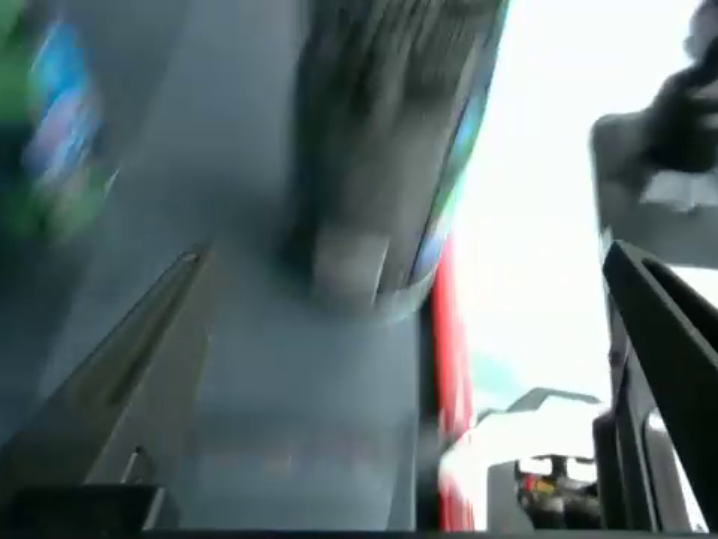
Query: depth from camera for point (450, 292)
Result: Approximately 214 millimetres.
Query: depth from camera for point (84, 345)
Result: Approximately 190 millimetres.
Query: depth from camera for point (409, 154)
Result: Approximately 131 millimetres.
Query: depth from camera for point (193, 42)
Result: Approximately 293 millimetres.
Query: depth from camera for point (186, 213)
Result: Approximately 226 millimetres.
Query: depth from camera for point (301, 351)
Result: Approximately 192 millimetres.
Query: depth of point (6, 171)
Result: Approximately 190 millimetres.
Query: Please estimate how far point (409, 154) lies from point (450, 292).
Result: Approximately 96 millimetres.
